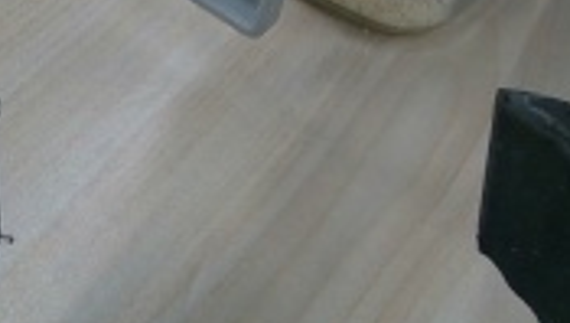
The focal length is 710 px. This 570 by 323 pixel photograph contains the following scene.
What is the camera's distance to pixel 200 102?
16.2 cm

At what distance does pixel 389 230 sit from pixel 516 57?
0.065 meters

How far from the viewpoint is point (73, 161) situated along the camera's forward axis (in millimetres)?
148

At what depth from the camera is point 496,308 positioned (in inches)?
5.97

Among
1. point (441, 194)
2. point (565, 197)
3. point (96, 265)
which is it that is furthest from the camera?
point (441, 194)

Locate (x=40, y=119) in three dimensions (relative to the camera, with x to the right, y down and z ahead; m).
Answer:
(-0.054, -0.009, 0.151)

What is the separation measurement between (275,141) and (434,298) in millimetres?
46

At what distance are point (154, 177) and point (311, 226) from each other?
0.034m

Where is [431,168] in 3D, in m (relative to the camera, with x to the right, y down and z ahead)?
(0.032, 0.001, 0.166)

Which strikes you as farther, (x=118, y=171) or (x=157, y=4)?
(x=157, y=4)

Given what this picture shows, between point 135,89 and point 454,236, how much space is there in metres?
0.077

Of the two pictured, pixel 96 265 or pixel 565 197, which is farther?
pixel 96 265

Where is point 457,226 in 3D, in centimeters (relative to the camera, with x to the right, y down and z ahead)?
(3.6, 1.3, 16.0)

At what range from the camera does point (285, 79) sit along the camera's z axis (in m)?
0.170

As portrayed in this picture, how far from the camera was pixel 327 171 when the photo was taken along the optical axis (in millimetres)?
160

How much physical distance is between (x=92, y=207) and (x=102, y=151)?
0.014m

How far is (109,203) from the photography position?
0.145 meters

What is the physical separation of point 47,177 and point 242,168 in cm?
4.2

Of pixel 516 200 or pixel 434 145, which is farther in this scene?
pixel 434 145

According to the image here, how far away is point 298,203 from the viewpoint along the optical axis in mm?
154

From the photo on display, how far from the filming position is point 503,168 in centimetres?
9.8

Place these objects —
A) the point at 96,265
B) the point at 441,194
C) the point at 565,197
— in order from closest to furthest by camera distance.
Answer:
the point at 565,197 → the point at 96,265 → the point at 441,194

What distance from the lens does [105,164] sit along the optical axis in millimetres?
149
